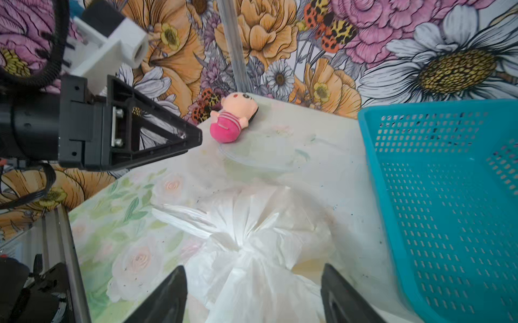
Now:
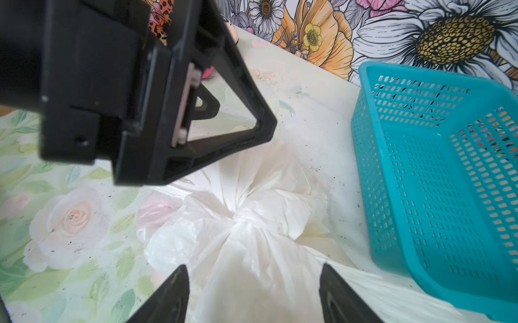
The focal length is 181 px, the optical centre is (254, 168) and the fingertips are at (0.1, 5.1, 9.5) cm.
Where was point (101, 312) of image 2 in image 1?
out of view
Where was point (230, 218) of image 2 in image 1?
[236, 251]
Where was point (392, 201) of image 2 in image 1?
[390, 233]
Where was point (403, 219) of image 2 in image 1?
[401, 250]
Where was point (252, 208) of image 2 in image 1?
[252, 242]
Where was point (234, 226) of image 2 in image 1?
[239, 257]
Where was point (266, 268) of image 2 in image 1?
[260, 290]
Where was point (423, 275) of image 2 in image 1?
[428, 311]
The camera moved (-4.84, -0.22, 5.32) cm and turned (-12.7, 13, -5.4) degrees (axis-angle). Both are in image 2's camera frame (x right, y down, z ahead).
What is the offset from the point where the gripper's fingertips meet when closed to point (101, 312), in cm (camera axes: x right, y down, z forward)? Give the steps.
Match in image 1: out of view, so can't triangulate
Estimated depth ≈ 21.0 cm
Right of the camera ≈ -17.8 cm
Down from the camera ≈ 15.6 cm
From the fingertips = (right, down, depth) - fingertips = (-17.8, 15.6, 21.0) - (0.1, 5.1, 9.5) = (-17.9, 10.5, 11.5) cm
Between the fingers? no
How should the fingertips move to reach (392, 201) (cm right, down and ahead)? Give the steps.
Match in image 1: (390, 233)
Lens distortion: small
With the camera's turn undone = (390, 233) rotated by (12.7, -13, 5.4) degrees = (326, 194)
Disparity in x = 326 - 392 = -66 px
Pixels from centre = 326 - 254 = 72 px
Depth = (focal length * move right - pixels from centre * move ahead) / disparity = (181 * (-4.84) - 72 * 5.32) / (-66) = (-876.04 - 383.04) / (-66) = -1259.08 / (-66) = 19.1 cm
Right of the camera ≈ 14.6 cm
Down from the camera ≈ 3.2 cm
From the fingertips = (right, down, depth) - fingertips = (14.6, 3.2, 19.1) - (0.1, 5.1, 9.5) = (14.5, -1.9, 9.6) cm
Between the fingers? no
